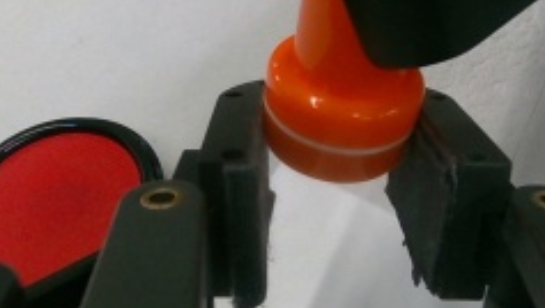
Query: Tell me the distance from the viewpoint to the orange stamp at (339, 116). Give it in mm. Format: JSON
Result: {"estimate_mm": 81}
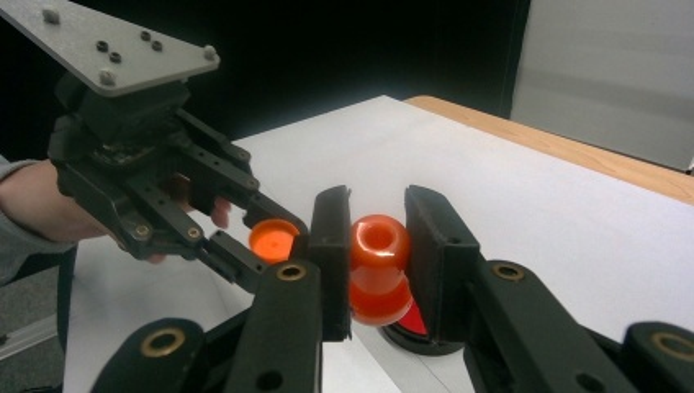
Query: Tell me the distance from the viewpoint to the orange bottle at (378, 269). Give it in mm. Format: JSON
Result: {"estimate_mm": 87}
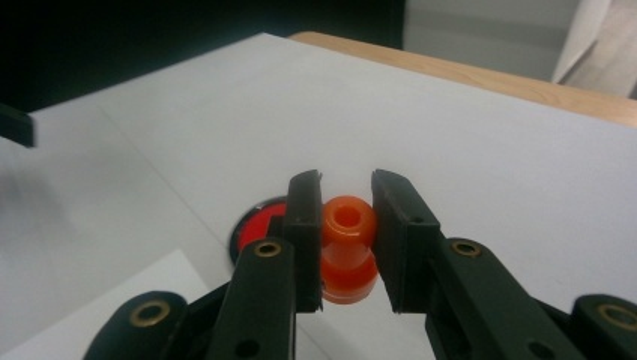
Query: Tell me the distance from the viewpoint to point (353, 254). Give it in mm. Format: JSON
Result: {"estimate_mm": 90}
